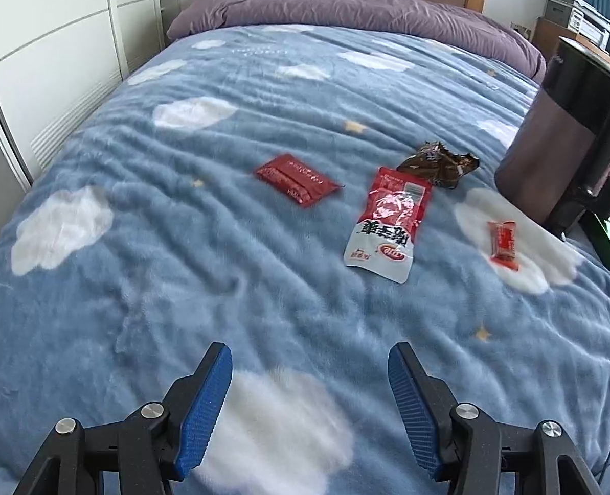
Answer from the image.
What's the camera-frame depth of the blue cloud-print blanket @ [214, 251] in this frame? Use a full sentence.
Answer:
The picture puts the blue cloud-print blanket @ [214, 251] at a depth of 27.6 cm.
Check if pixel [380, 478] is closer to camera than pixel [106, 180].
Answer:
Yes.
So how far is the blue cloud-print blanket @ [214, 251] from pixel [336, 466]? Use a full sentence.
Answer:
From the blue cloud-print blanket @ [214, 251] to pixel [336, 466] it is 20.4 cm.
